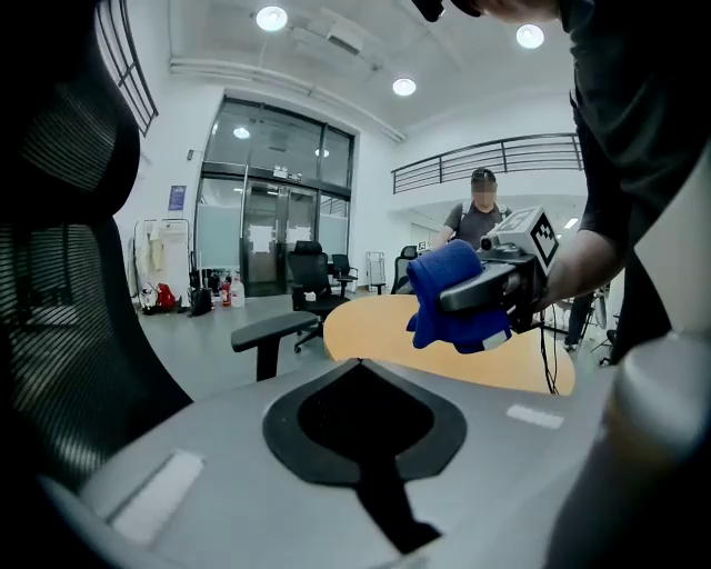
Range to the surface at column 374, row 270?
4.6 meters.

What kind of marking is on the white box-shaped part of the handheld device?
Black-and-white square marker patterns

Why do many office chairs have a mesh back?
Mesh lets air pass through, which keeps the sitter's back cooler.

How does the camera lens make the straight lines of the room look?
Curved, like a fisheye view

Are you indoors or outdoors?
Indoors

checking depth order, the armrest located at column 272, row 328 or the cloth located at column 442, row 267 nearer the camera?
The cloth.

